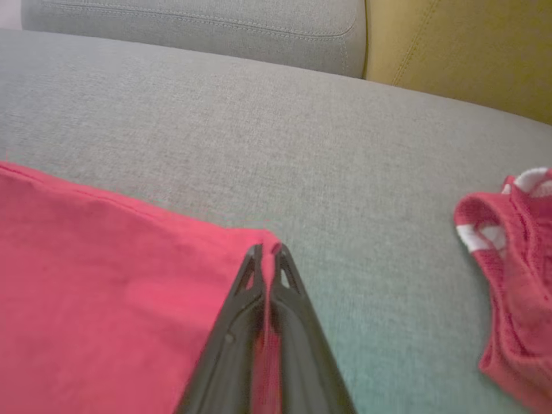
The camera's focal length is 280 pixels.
From the point at x=394, y=230, how far is the point at x=225, y=222 in cm? No need to be exact. Answer in JSON.

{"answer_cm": 11}

Find the real distance, not the image one, between the point at x=468, y=274 and the point at x=391, y=209. Answer in cm. No need to be exact. Answer in JSON.

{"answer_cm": 6}

distance from the point at x=65, y=169 to the point at x=332, y=99 in cm? No need to be exact. Answer in JSON.

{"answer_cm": 22}

How far does the point at x=114, y=363 lie from the point of view of this shot in cm? No need to be exact. Answer in JSON.

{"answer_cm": 12}

Who's closer to the camera, the point at x=225, y=222 or the point at x=332, y=99? Answer in JSON.

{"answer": "point at x=225, y=222"}

